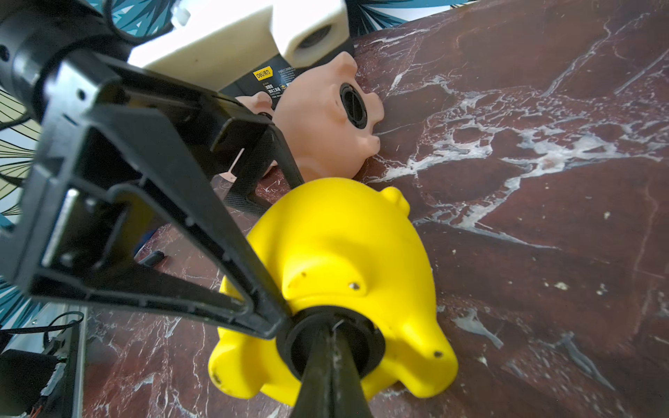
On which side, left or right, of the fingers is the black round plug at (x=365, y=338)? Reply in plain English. The lateral correction needed for the black round plug at (x=365, y=338) is to the right.
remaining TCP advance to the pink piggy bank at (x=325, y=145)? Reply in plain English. The gripper's remaining advance to be level with the pink piggy bank at (x=325, y=145) is 145 mm.
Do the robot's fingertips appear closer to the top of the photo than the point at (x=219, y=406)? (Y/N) Y.
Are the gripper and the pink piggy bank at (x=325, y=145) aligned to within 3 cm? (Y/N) N
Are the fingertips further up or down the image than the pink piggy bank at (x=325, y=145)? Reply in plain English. The fingertips are further down in the image.
